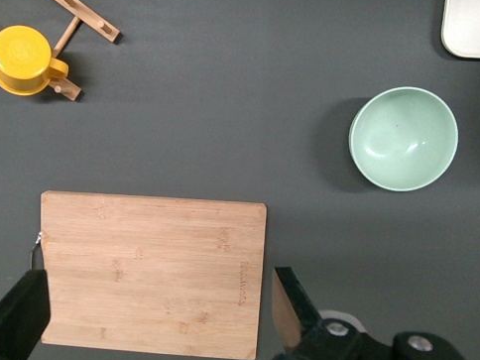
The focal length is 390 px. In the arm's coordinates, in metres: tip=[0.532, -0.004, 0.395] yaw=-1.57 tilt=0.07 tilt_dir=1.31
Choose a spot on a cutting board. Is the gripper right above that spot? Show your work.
Cutting board: at (154, 275)
Spot straight below the gripper: (198, 171)
Offset right in the picture ~ -0.067 m
Offset up in the picture ~ -0.152 m
Picture right, in the arm's axes = (cos(yaw), sin(yaw)) = (cos(-1.57), sin(-1.57)) = (0.001, -1.000)
Picture up, in the arm's axes = (-sin(yaw), cos(yaw)) = (1.000, 0.001)
Move = offset right * picture right + offset up * picture up = -0.067 * (0.001, -1.000) + (-0.152) * (1.000, 0.001) = (-0.152, 0.067) m
Goal = tip + move = (0.532, -0.004) + (-0.152, 0.067) = (0.380, 0.063) m
Length of the move = sqrt((-0.152)**2 + 0.067**2) = 0.166 m
Lined up (within 0.02 m)? 0.166 >= 0.02, so no
